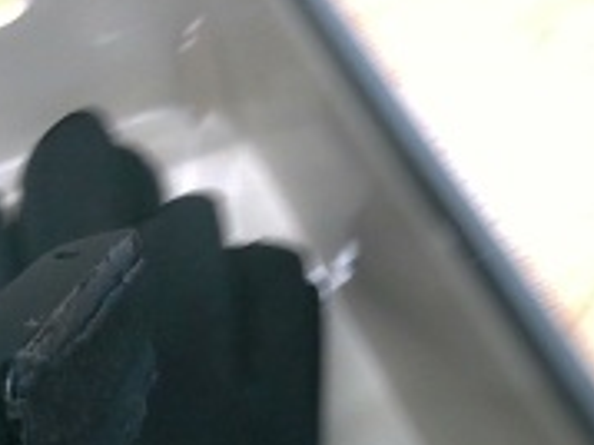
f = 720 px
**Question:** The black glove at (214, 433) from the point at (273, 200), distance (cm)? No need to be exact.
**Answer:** 8 centimeters

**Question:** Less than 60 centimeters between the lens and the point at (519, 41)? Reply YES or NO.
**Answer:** YES

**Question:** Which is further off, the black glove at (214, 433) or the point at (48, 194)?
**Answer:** The point at (48, 194)

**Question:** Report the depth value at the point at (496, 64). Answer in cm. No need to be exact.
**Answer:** 27 centimeters

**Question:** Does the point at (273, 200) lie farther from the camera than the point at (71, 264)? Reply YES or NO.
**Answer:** YES

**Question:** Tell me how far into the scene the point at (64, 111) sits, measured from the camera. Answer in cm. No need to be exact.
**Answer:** 24 centimeters

